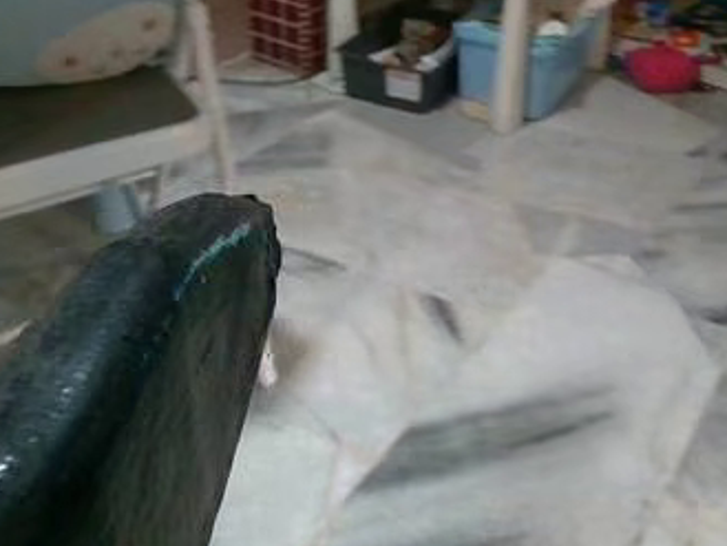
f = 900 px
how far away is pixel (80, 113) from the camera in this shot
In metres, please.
Roughly 1.008 m
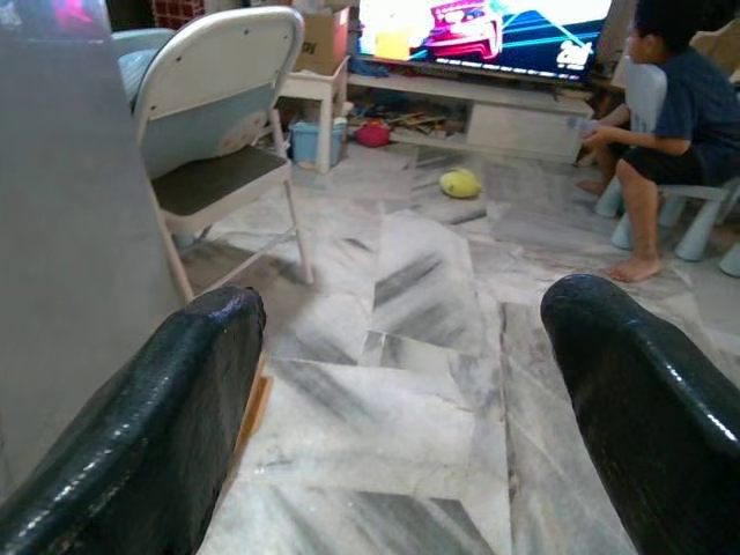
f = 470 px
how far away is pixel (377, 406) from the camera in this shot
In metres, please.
Roughly 1.083 m
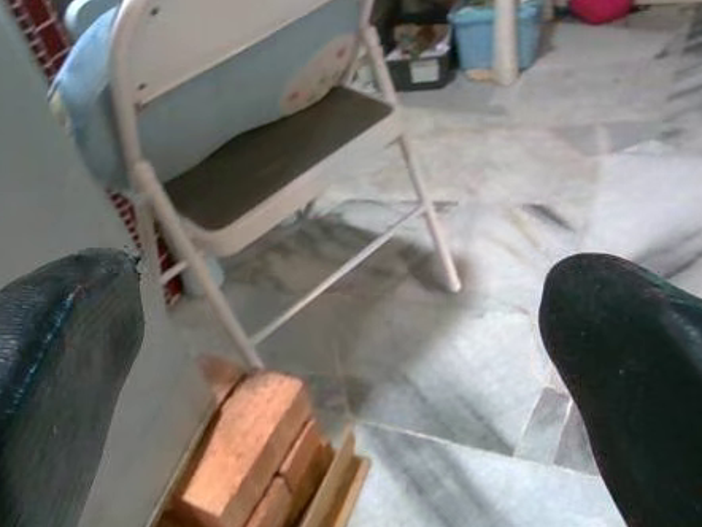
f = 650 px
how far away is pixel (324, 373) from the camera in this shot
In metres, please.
Roughly 1.134 m
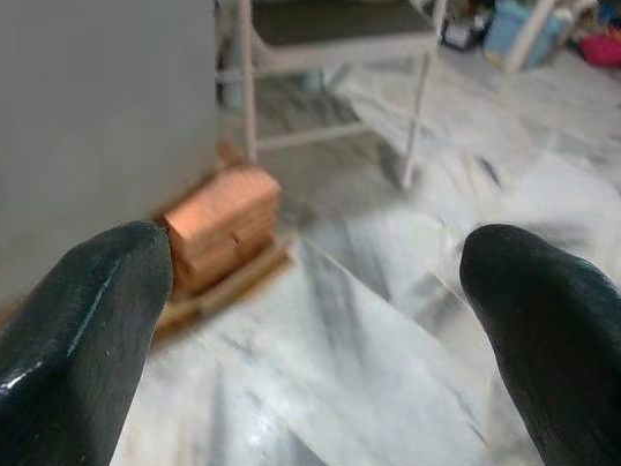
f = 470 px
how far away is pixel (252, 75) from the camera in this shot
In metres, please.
Roughly 0.824 m
